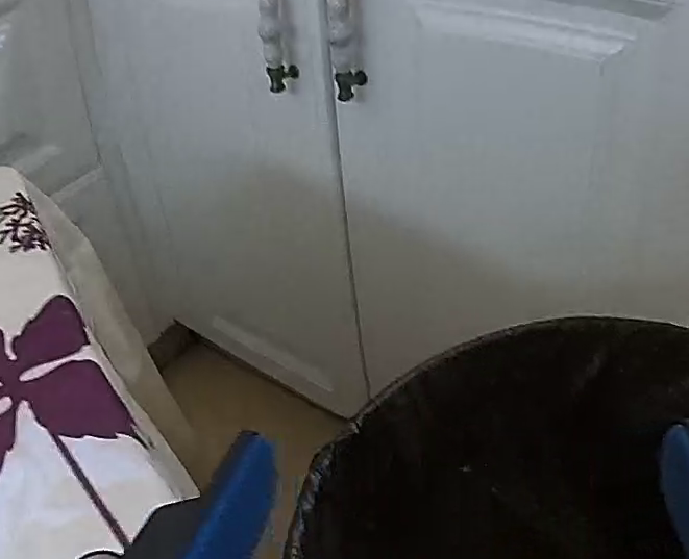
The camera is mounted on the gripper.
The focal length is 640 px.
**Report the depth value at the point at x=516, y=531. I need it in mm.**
Approximately 316 mm.

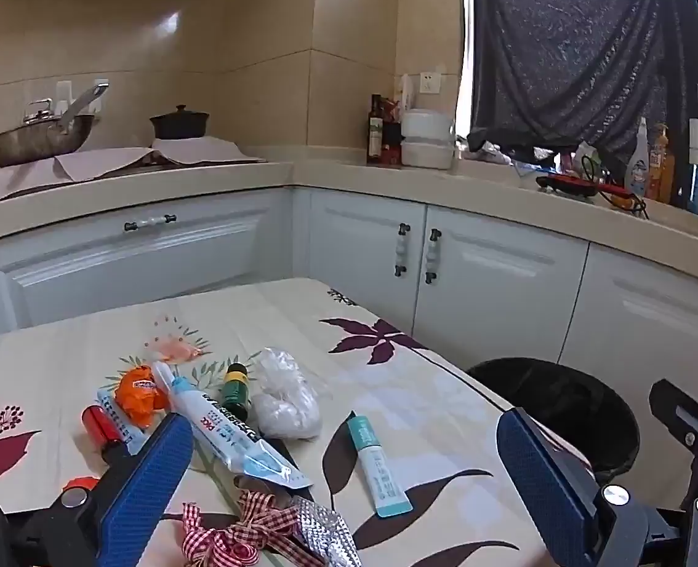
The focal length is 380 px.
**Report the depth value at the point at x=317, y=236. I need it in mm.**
Approximately 988 mm.

